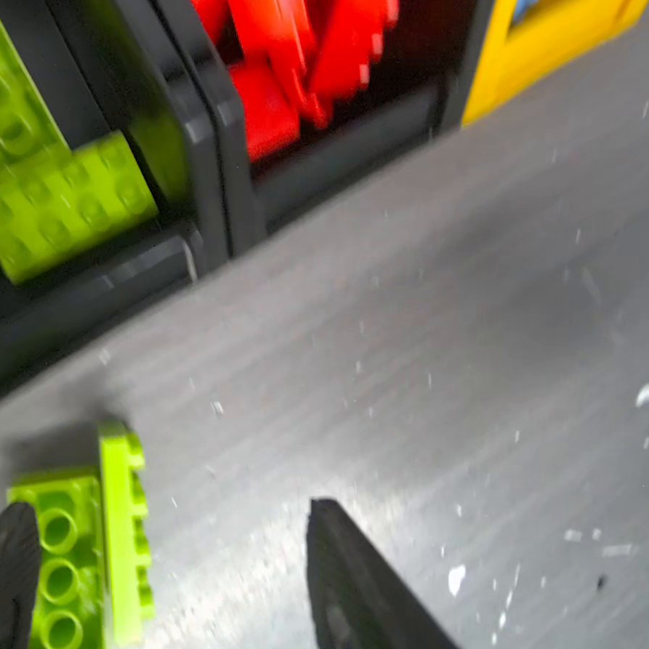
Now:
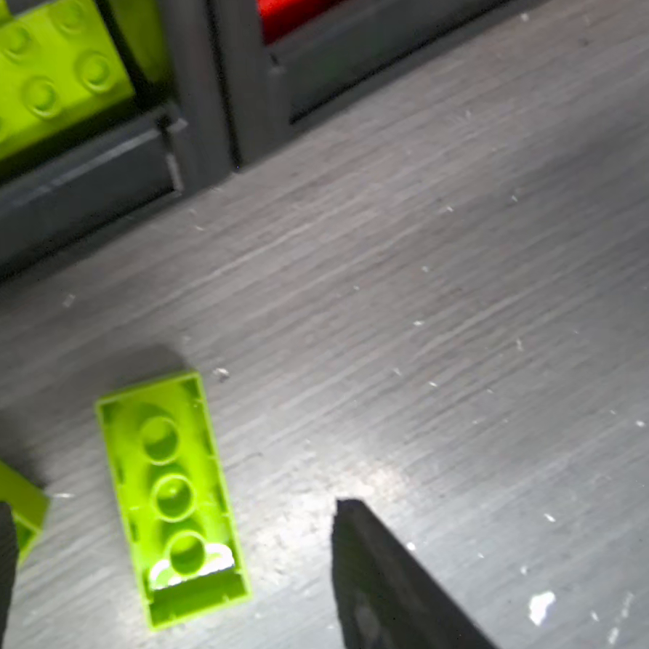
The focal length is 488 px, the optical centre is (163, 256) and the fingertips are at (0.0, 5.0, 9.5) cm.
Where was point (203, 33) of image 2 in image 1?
[216, 188]
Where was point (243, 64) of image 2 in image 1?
[239, 204]
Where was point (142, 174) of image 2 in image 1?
[169, 268]
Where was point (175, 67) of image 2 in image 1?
[197, 207]
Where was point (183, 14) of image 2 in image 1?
[205, 180]
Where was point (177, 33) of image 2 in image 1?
[200, 188]
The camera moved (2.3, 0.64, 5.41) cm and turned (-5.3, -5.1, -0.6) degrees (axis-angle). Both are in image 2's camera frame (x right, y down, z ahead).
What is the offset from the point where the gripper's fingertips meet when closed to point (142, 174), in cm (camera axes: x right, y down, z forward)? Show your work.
Same point in image 1: (169, 268)
Lens distortion: small
Corrected for the turn = (169, 268) rotated by (5.3, 5.1, 0.6) degrees = (213, 223)
Shift in x = 213 − 142 = 71 px
Pixels from centre = 213 − 163 = 50 px
Depth = (focal length × move right − pixels from centre × move ahead) / shift = (488 × 2.3 − 50 × 5.41) / 71 = (1122.4 − 270.5) / 71 = 851.9 / 71 = 12.0 cm
Right of the camera = (x − centre x) × depth / focal length = (142 − 163) × 12.0 / 488 = -0.5 cm
Down from the camera = (y − centre y) × depth / focal length = (174 − 256) × 12.0 / 488 = -2.0 cm
From the fingertips = (right, down, depth) − fingertips = (-0.5, -2.0, 12.0) − (0.0, 5.0, 9.5) = (-0.5, -7.0, 2.5) cm
If I closed now, would that point be between the fingertips? no
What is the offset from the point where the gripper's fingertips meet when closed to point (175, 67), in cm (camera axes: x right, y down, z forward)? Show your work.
Same point in image 1: (197, 207)
Lens distortion: small, but non-square pixels can throw off triangulation
Depth ≈ 9.9 cm
Right of the camera ≈ 0.2 cm
Down from the camera ≈ -3.6 cm
From the fingertips = (right, down, depth) − fingertips = (0.2, -3.6, 9.9) − (0.0, 5.0, 9.5) = (0.2, -8.6, 0.4) cm
If I closed now, would that point be between the fingertips? no
